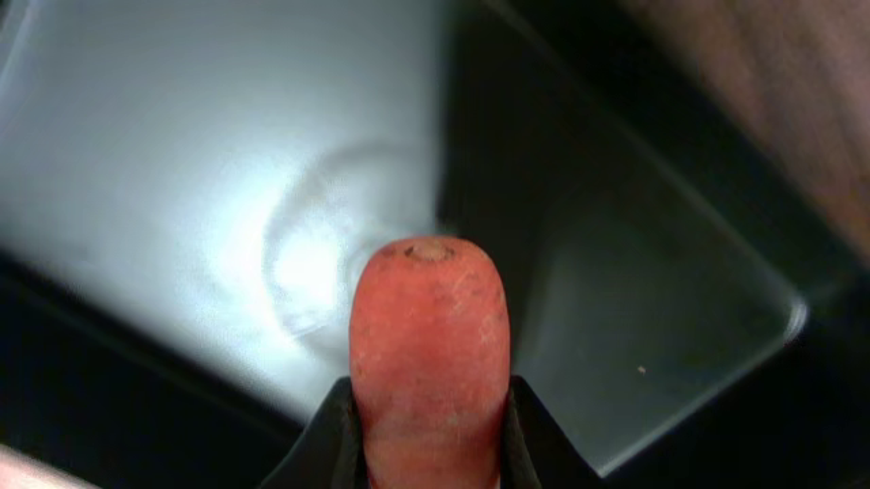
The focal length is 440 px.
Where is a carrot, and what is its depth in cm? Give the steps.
Location: (430, 328)
Edge pixels: (351, 362), (509, 362)
Span in the image = 509 - 351 = 158 px
Physical span ≈ 2.8 cm
Distance = focal length · physical span / span in the image = 440 · 2.8 / 158 = 7.8 cm
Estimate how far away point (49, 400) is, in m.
0.138
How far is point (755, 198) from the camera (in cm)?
13.6
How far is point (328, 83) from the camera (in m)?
0.125
